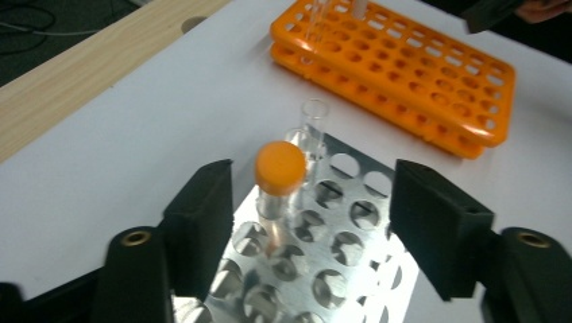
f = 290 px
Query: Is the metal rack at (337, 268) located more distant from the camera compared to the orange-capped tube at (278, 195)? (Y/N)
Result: Y
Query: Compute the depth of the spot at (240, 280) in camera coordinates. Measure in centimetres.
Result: 14.2 centimetres
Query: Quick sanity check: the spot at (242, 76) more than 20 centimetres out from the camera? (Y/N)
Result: Y
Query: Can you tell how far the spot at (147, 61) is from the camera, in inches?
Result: 12.1 inches
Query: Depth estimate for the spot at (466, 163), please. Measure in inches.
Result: 11.7 inches
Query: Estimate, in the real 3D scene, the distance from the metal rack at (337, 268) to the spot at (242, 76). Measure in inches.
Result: 9.2 inches
